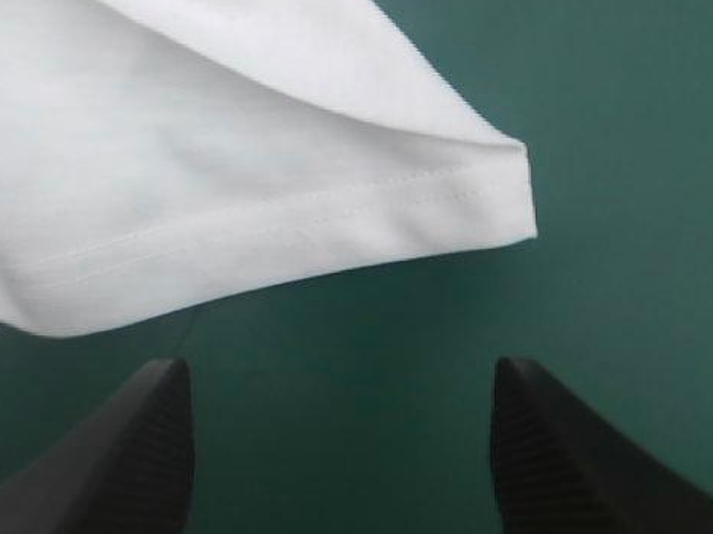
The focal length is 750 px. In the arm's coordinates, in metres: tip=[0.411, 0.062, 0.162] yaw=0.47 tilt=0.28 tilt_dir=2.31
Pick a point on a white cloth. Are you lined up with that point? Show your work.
White cloth: pixel (129, 106)
Spot straight below the gripper: (355, 307)
Error right in the image ~ -0.056 m
Error up in the image ~ 0.052 m
Image right, in the arm's axes = (cos(yaw), sin(yaw)) = (cos(0.47), sin(0.47)) = (0.892, 0.453)
Image up, in the arm's axes = (-sin(yaw), cos(yaw)) = (-0.453, 0.892)
Move = error right * image right + error up * image up = -0.056 * (0.892, 0.453) + 0.052 * (-0.453, 0.892) = (-0.074, 0.021) m
Target = tip + move = (0.411, 0.062) + (-0.074, 0.021) = (0.337, 0.083) m
Length of the move = sqrt((-0.074)**2 + 0.021**2) = 0.077 m
Lined up (within 0.02 m)? 0.077 >= 0.02, so no
